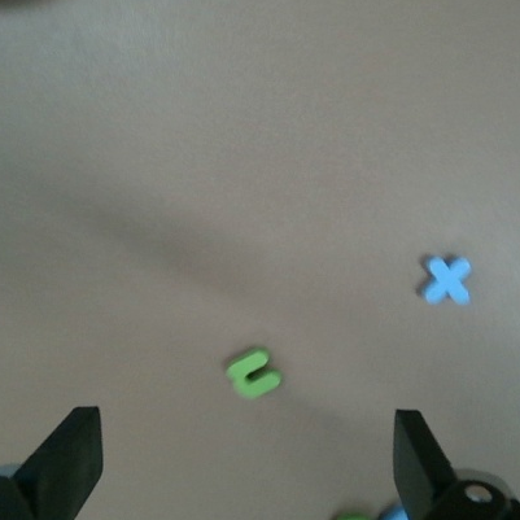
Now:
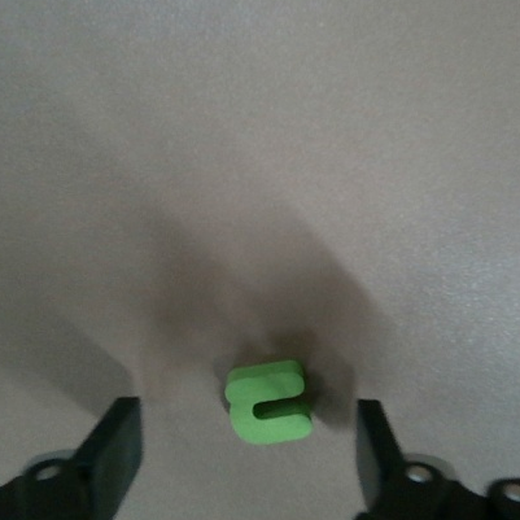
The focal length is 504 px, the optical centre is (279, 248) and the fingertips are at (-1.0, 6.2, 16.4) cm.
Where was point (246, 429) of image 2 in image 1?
[245, 390]
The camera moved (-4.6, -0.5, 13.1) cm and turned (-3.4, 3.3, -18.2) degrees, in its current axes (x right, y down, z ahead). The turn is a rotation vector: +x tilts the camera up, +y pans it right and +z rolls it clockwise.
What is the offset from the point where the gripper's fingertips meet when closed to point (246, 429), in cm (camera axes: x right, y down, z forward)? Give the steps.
In image 1: (245, 390)
Lens distortion: small
With the camera's turn undone = (245, 390) rotated by (3.4, -3.3, 18.2) degrees = (179, 338)
Disparity in y = 338 − 429 = -91 px
Pixels from centre = 338 − 248 = 90 px
Depth = (focal length × move down − pixels from centre × move ahead) ÷ disparity = (504 × (-0.5) − 90 × 13.1) ÷ (-91) = (-252 − 1179) ÷ (-91) = -1431 ÷ (-91) = 15.7 cm
Right of the camera = (x − centre x) × depth ÷ focal length = (246 − 279) × 15.7 ÷ 504 = -1.0 cm
Down from the camera = (y − centre y) × depth ÷ focal length = (429 − 248) × 15.7 ÷ 504 = 5.6 cm
From the fingertips = (right, down, depth) − fingertips = (-1.0, 5.6, 15.7) − (-1.0, 6.2, 16.4) = (0.0, -0.6, -0.7) cm
Between the fingers? yes
